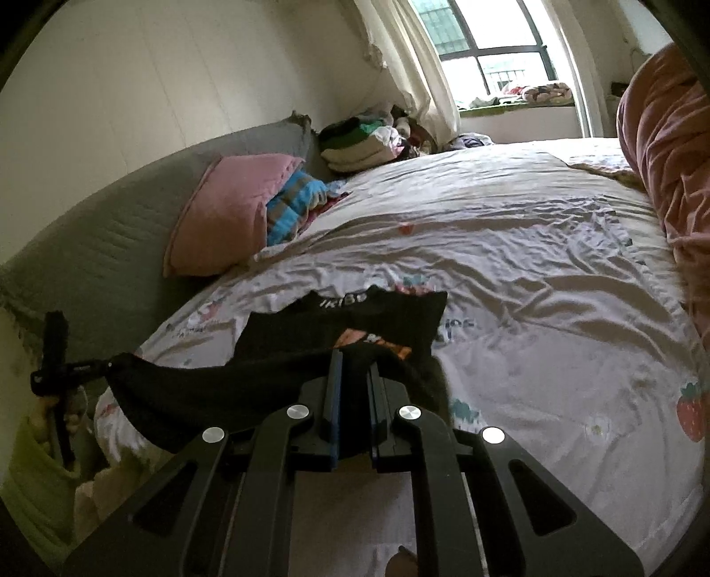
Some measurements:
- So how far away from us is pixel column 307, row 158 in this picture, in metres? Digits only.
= 1.670
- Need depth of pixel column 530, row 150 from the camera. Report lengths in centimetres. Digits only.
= 101.8
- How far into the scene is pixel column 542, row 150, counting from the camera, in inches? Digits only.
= 38.2
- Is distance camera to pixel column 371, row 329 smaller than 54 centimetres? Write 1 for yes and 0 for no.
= 1
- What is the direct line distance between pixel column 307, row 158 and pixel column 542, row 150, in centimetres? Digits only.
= 143.8
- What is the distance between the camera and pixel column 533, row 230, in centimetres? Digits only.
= 46.4
